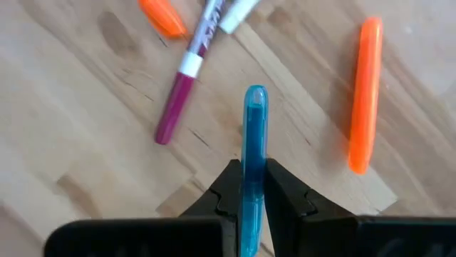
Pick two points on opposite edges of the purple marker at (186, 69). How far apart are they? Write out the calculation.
Actual size ≈ 1.2 cm
Edges: (180, 67), (198, 74)
Size in the image = √((198 - 180)² + (74 - 67)²) = 19 px
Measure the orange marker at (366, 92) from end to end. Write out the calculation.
Actual size ≈ 9.3 cm
Edges: (359, 173), (373, 18)
Size in the image = √((373 - 359)² + (173 - 18)²) = 156 px
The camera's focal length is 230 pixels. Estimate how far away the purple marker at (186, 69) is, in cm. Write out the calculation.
Depth = focal length × actual size / size in the image = 230 × 1.2 / 19 = 14.5 cm
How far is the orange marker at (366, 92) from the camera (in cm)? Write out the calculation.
Depth = focal length × actual size / size in the image = 230 × 9.3 / 156 = 13.7 cm
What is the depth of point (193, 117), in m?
0.16
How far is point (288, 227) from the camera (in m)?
0.07
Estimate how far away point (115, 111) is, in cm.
16.5
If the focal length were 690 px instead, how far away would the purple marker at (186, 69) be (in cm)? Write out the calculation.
Depth = focal length × actual size / size in the image = 690 × 1.2 / 19 = 43.6 cm
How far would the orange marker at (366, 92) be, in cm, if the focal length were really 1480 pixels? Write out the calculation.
Depth = focal length × actual size / size in the image = 1480 × 9.3 / 156 = 88.2 cm
